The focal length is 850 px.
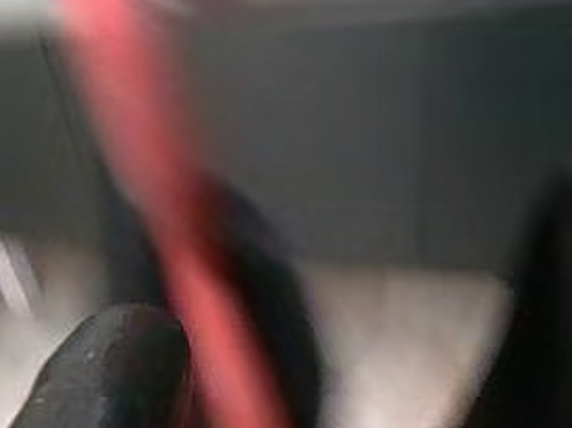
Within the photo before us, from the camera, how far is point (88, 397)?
0.073m

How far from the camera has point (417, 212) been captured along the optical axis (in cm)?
88.8

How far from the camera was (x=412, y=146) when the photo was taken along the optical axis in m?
0.840

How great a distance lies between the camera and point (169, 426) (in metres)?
0.079

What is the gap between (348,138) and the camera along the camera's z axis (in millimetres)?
850

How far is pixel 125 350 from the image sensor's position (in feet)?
0.269

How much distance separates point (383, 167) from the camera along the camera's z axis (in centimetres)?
86.3

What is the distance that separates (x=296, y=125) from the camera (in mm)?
851

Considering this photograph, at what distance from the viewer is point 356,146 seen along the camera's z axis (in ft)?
2.800
